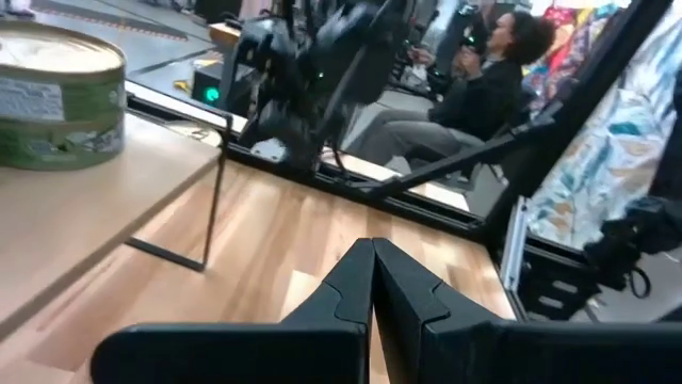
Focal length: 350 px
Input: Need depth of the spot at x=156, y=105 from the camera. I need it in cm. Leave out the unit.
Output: 61.9
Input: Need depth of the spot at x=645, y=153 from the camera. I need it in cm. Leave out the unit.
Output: 219.6
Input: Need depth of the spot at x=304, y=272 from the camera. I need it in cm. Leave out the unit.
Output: 42.5
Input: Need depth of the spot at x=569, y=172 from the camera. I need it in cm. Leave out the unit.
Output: 284.7
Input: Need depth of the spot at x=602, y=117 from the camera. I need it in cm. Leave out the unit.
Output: 270.8
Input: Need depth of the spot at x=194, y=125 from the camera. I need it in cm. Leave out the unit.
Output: 57.7
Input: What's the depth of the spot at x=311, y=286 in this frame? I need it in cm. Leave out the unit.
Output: 41.0
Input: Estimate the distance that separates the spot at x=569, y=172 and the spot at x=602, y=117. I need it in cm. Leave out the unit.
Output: 47.7
